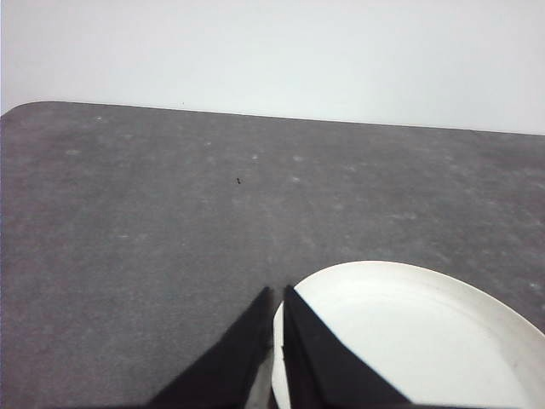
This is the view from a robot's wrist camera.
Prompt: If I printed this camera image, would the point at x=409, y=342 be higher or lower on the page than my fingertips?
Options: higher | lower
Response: lower

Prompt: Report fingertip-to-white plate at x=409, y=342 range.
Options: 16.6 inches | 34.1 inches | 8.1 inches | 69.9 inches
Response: 8.1 inches

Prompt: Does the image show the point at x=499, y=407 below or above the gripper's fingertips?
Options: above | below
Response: below

